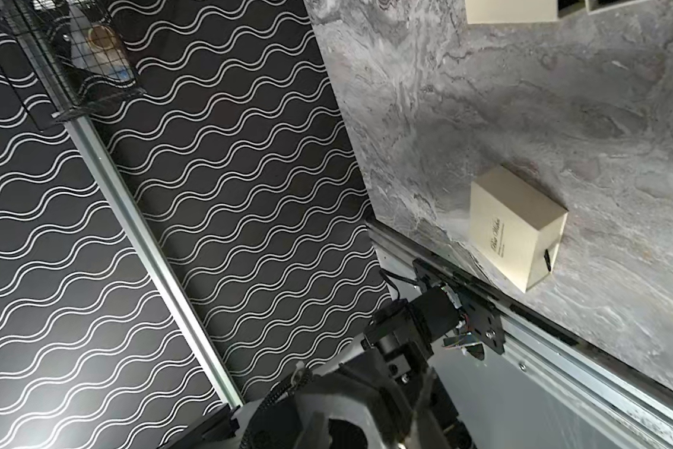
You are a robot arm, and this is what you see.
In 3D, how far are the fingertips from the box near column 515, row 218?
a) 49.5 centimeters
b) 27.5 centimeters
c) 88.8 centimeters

b) 27.5 centimeters

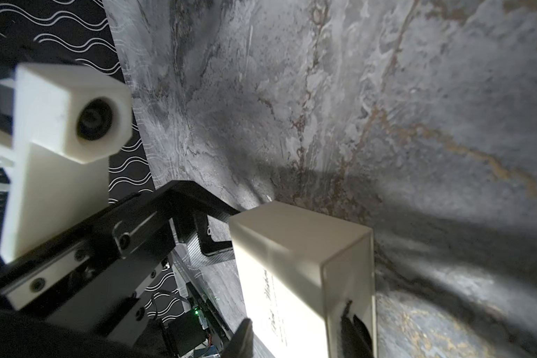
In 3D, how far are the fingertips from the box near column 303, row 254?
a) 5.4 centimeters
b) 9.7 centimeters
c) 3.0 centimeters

c) 3.0 centimeters

